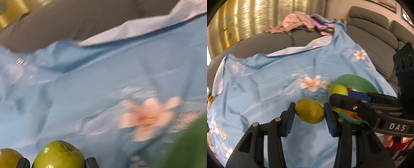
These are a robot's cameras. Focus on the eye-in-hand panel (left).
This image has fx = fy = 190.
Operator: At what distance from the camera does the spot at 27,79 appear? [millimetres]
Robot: Approximately 570 millimetres.
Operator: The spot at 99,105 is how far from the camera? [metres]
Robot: Approximately 0.382 metres.
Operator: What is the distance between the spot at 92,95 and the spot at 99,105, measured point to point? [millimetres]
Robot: Approximately 43 millimetres.
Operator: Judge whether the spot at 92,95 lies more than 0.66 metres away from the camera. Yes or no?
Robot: No.
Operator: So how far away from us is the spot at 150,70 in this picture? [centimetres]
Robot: Approximately 41.0 centimetres.
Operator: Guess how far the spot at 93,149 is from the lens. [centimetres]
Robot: Approximately 29.8 centimetres.
